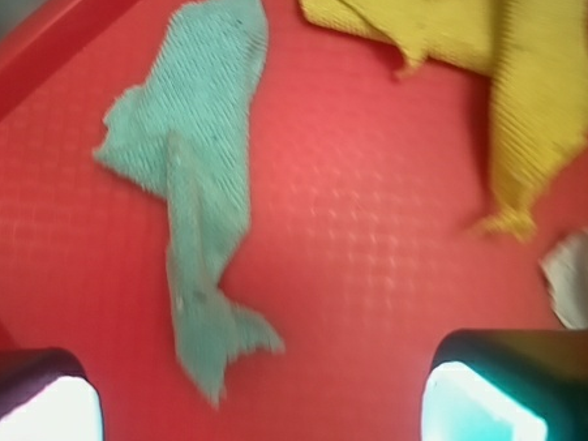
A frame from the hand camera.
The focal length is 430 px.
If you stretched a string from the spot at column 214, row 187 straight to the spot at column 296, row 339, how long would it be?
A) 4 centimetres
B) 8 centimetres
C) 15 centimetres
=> B
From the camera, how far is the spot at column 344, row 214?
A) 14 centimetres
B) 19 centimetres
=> B
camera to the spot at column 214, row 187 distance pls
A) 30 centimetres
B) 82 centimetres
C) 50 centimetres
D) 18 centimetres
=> D
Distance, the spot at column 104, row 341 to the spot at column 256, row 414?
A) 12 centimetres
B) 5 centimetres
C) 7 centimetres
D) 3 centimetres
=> C
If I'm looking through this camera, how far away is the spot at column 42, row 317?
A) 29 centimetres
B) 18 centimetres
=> B
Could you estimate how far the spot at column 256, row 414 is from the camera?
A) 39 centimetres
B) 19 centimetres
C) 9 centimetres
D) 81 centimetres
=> B
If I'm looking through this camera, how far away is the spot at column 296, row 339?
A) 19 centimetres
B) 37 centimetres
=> A
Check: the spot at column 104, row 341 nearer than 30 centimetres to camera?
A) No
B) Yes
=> B
